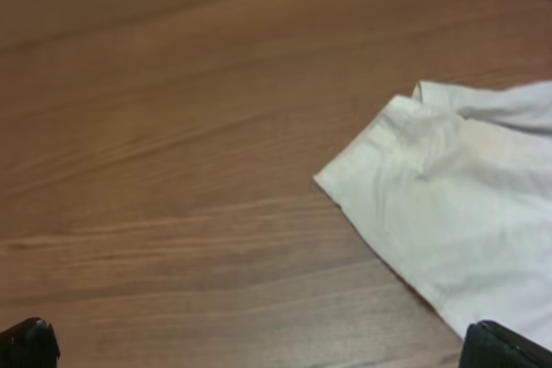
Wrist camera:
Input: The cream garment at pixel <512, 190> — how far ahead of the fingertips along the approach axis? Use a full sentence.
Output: Along the gripper's pointing direction, the cream garment at pixel <512, 190> lies ahead of the fingertips by 27 cm.
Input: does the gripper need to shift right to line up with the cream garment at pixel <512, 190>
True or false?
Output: True
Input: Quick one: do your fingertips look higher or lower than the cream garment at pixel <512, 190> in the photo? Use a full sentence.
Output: The fingertips are lower in the photo.
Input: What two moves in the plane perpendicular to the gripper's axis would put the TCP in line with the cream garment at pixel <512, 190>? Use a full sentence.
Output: Aligning the claw with the cream garment at pixel <512, 190> in the tool frame takes 22 cm right and 9 cm down.
